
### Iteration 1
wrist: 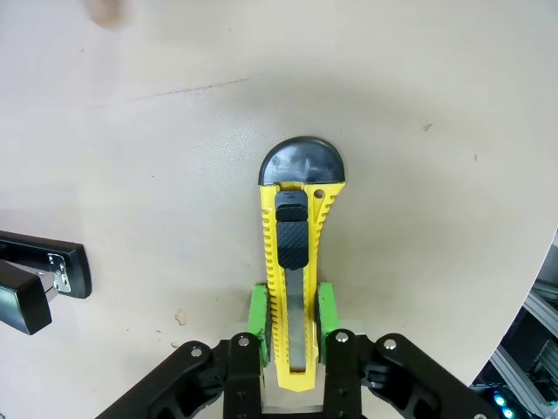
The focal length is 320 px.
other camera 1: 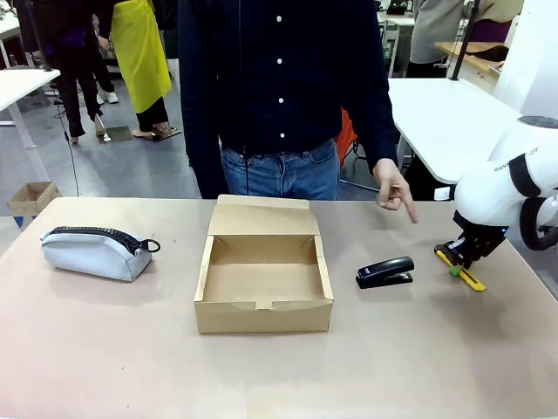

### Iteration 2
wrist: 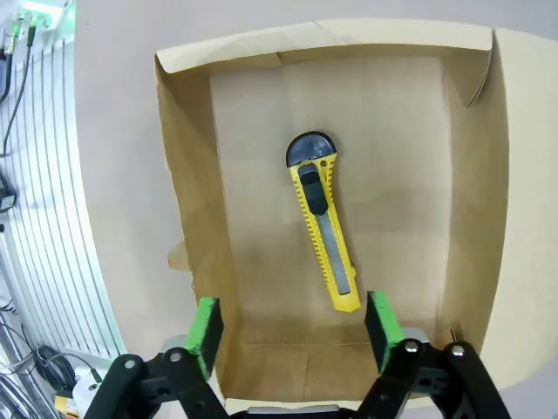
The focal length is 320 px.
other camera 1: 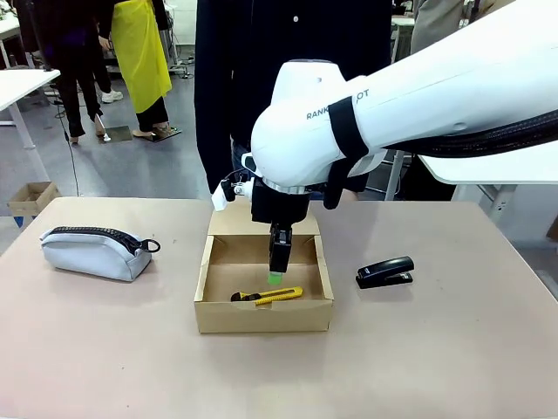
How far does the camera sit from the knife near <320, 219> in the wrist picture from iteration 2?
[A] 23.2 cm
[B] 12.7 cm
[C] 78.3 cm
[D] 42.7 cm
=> A
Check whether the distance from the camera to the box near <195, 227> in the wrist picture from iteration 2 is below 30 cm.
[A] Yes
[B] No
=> A
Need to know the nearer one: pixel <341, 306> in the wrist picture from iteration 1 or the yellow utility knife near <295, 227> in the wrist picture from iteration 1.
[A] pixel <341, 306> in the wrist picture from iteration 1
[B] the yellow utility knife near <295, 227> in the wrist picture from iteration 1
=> B
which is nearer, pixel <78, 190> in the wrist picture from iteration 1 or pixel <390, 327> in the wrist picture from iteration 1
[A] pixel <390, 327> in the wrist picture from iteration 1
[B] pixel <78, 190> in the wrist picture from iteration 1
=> B
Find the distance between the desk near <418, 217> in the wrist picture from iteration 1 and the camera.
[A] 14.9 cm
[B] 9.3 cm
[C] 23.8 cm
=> A
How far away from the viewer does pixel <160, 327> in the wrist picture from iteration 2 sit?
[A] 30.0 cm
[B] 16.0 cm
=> A
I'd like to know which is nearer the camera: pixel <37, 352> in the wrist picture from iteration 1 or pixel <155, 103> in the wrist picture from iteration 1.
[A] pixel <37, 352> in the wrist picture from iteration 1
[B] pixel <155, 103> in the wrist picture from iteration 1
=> B
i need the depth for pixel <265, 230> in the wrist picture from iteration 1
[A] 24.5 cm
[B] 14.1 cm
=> B
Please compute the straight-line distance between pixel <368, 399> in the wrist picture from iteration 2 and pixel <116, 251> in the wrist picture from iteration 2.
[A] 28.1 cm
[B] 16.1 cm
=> A
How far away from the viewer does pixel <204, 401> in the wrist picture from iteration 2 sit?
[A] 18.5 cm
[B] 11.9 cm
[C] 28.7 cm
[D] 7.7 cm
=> D
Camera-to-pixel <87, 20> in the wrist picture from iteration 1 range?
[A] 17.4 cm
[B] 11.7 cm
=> B
